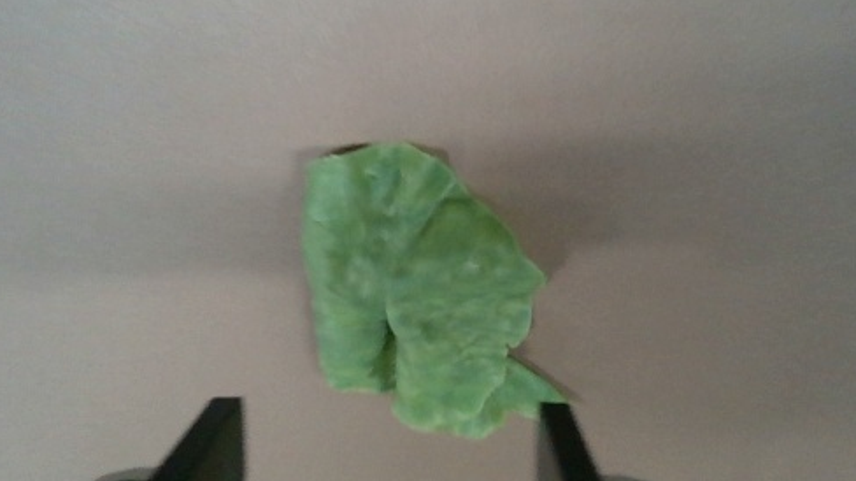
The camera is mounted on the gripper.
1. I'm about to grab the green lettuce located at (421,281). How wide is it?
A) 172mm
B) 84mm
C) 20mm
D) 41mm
B
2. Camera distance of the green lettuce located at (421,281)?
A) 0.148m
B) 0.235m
B
